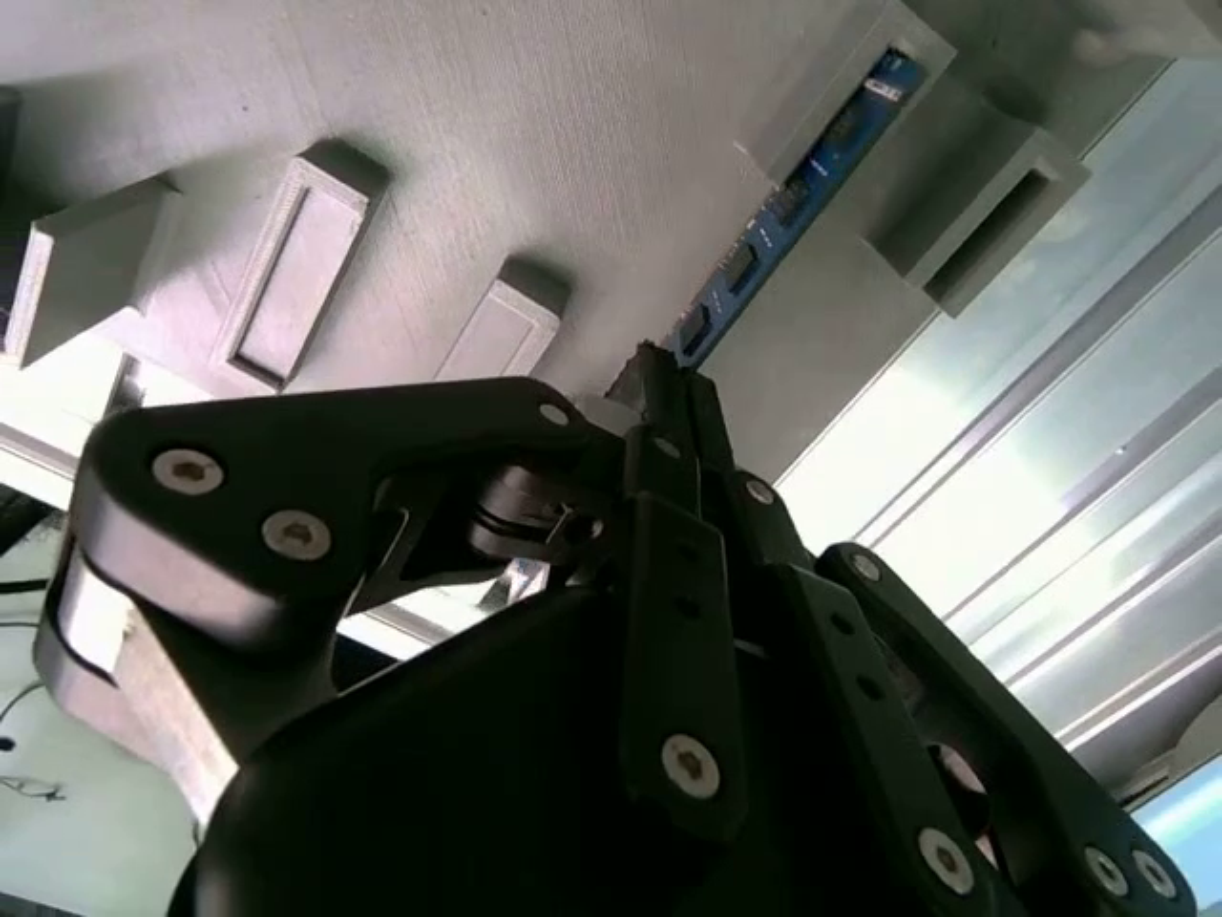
Question: How long is the grey holder block at column 329, row 195 from one end to the other?
[1] 110mm [2] 59mm
Answer: 2

Question: please estimate depth for the grey holder block at column 329, row 195
[1] 155mm [2] 1450mm [3] 689mm [4] 327mm
Answer: 1

